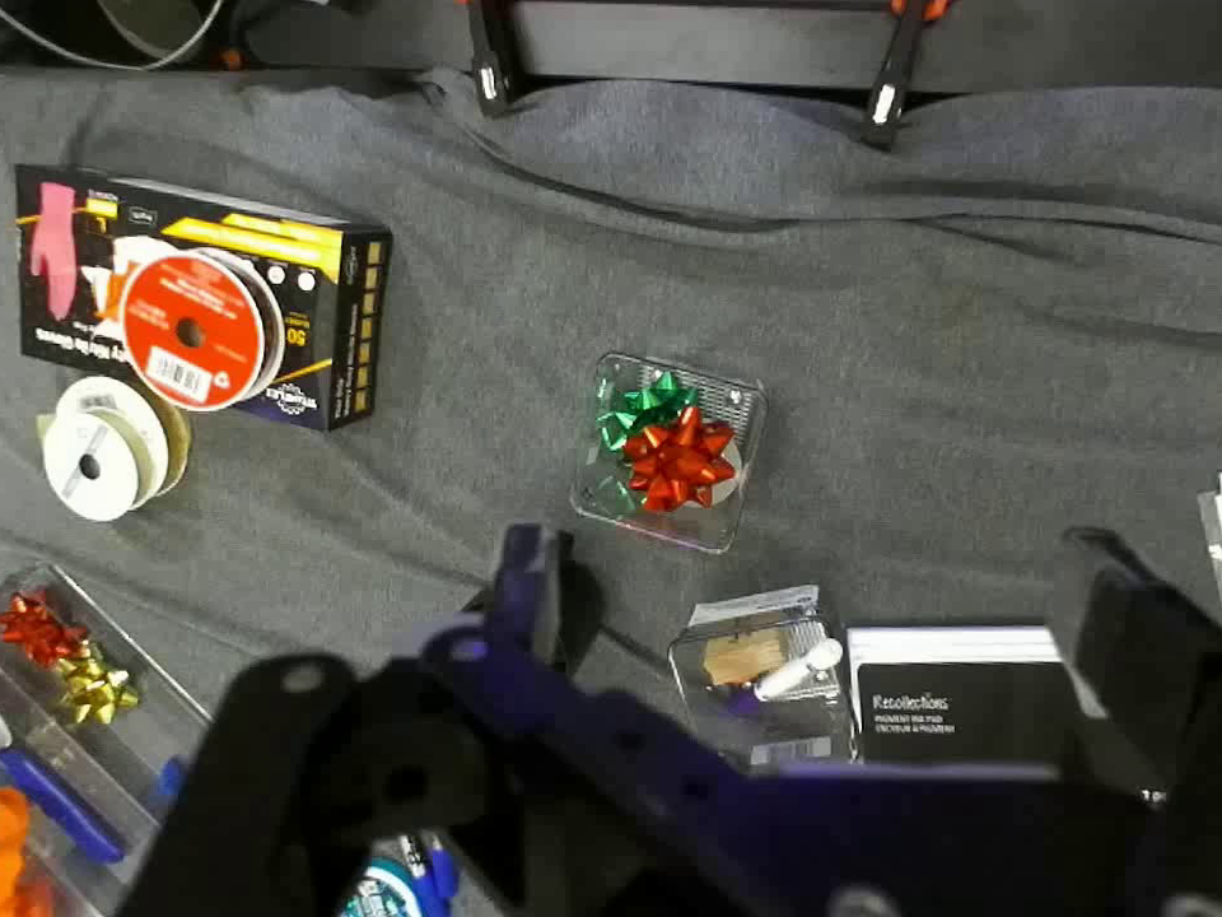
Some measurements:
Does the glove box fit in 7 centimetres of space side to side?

no

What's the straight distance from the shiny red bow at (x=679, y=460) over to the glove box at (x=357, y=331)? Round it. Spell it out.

twenty-four centimetres

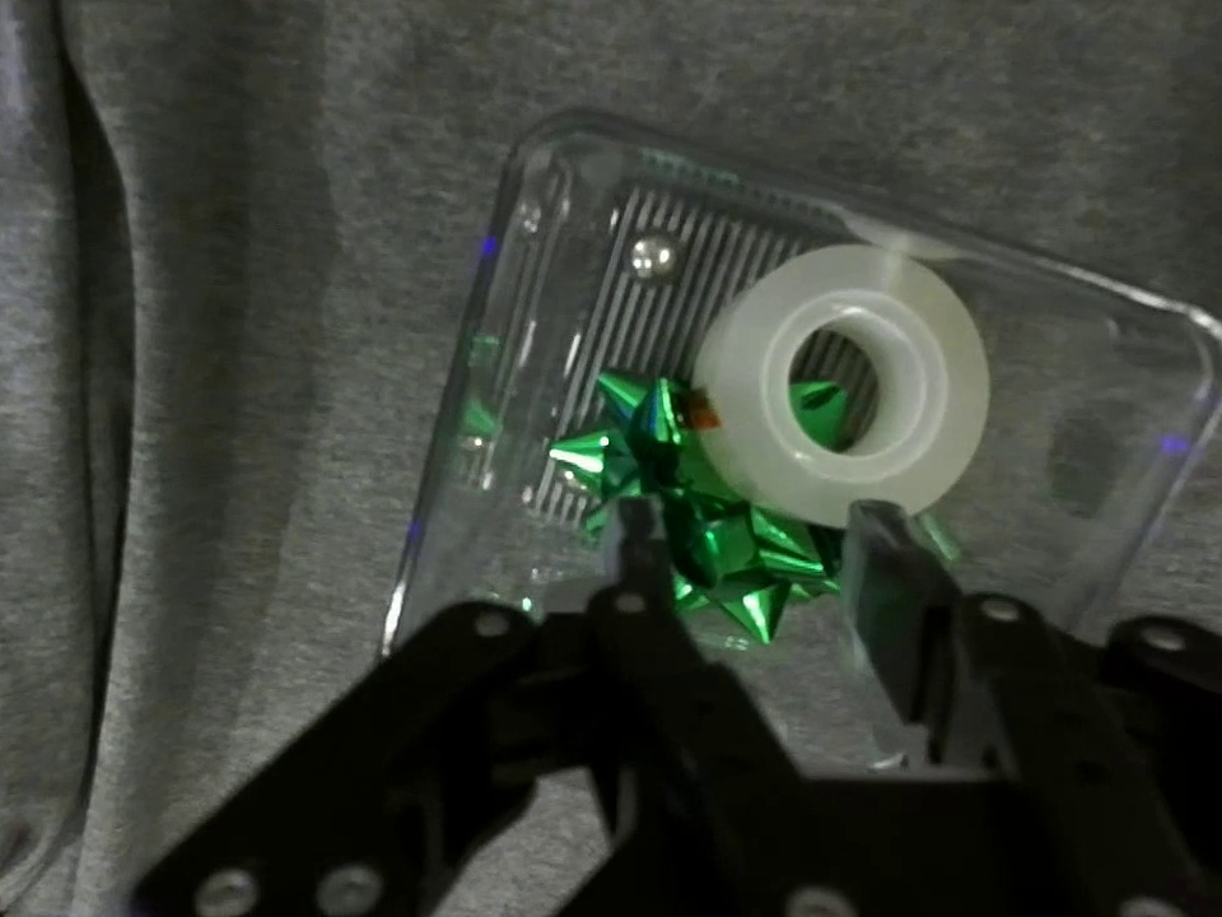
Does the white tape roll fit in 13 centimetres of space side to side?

yes

